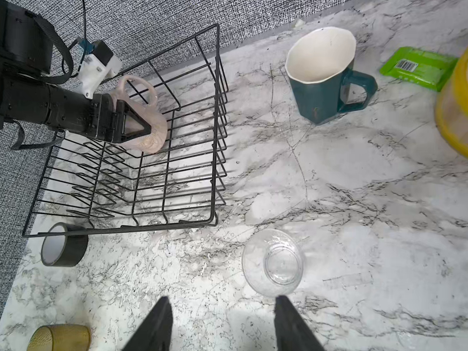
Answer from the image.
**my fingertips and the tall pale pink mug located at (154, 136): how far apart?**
Roughly 0.376 metres.

